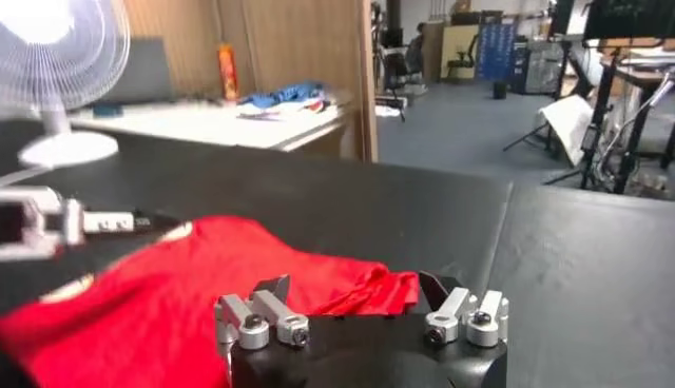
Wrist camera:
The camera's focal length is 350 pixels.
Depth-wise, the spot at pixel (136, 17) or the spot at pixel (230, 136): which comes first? The spot at pixel (230, 136)
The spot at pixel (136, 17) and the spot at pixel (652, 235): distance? 1674 mm
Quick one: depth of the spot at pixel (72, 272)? 379 mm
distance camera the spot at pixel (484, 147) 3215 mm
